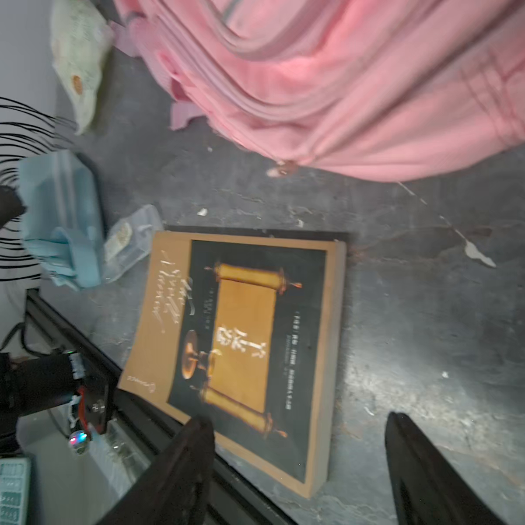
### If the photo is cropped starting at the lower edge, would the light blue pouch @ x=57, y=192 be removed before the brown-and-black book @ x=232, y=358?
No

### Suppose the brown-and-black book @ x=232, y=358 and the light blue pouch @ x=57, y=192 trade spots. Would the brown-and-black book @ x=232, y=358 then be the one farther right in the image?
No

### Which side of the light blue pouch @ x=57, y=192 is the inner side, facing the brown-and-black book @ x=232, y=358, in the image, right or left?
Right

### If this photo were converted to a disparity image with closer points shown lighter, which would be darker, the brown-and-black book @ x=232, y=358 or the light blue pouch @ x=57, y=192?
The light blue pouch

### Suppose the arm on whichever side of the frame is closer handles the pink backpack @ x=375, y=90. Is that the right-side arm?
Yes

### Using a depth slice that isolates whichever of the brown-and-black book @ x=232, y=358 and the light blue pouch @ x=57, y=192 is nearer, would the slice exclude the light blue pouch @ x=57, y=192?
Yes

